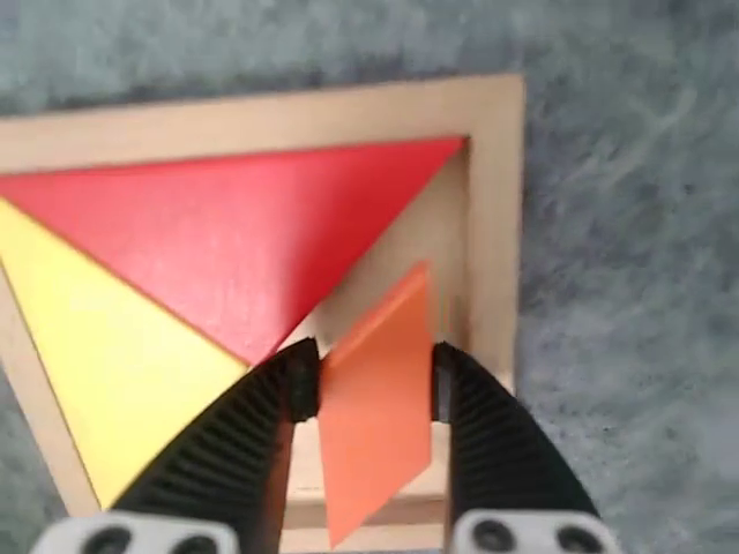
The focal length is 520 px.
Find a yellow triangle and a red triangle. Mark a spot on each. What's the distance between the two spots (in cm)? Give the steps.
Yellow triangle: pixel (132, 374), depth ≈ 13.3 cm
Red triangle: pixel (237, 241), depth ≈ 11.6 cm
Difference across the image ≈ 4.5 cm
Depth difference = 13.3 − 11.6 = 1.7 cm
Straight-line distance = √(difference across the image² + depth difference²) = √(4.5² + 1.7²) = 4.8 cm
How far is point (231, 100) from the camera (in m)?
0.106
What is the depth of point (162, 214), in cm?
11.5
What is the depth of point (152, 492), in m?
0.080
